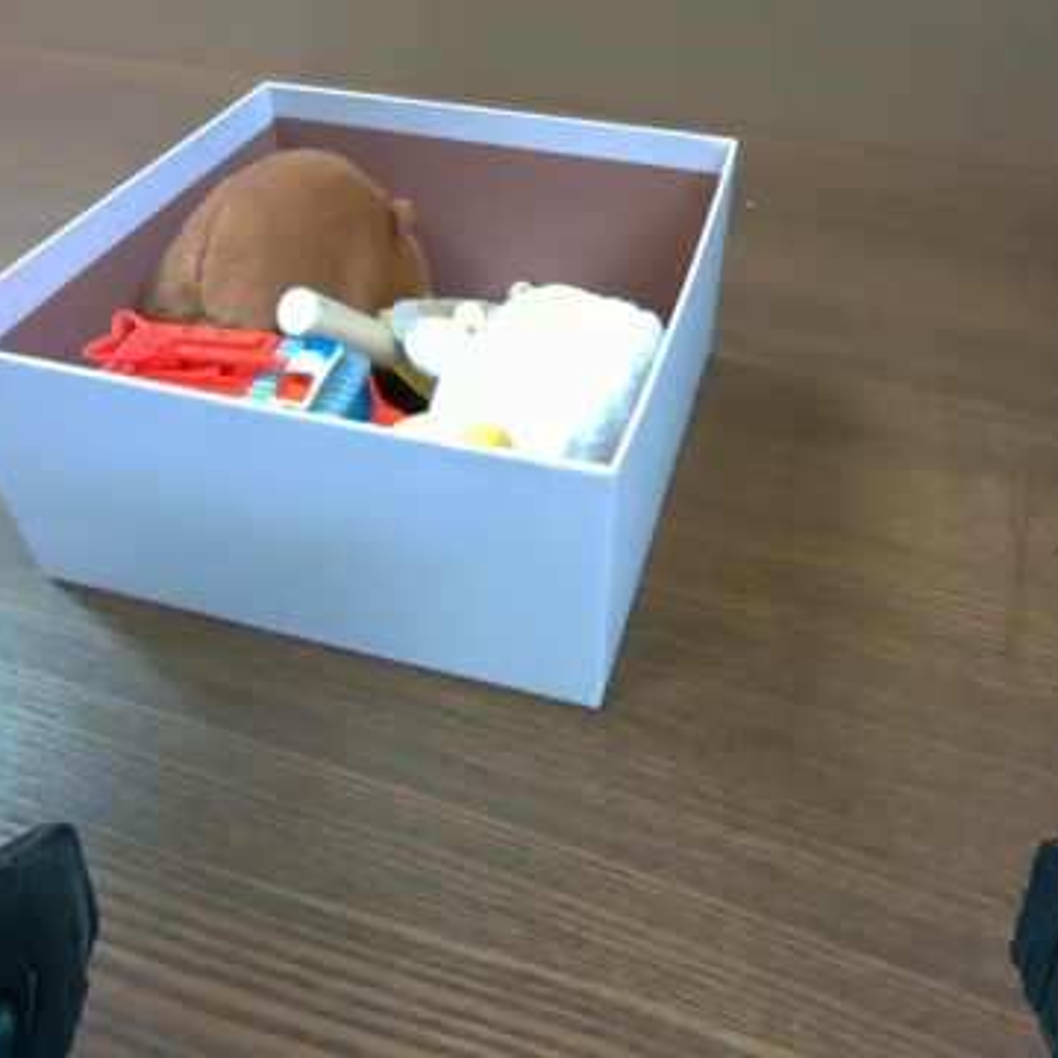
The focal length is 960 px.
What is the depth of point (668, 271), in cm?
38.6
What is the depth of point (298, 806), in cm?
25.8
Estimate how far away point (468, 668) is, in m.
0.282
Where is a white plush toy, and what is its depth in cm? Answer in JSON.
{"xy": [545, 365], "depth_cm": 28.8}
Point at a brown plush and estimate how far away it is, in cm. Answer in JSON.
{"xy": [298, 224], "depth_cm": 32.2}
